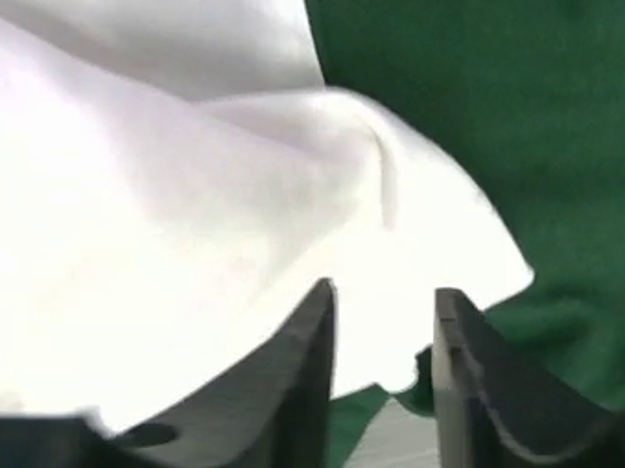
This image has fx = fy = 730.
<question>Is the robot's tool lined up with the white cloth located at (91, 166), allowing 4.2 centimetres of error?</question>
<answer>no</answer>
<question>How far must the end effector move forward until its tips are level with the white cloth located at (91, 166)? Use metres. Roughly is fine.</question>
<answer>0.02</answer>
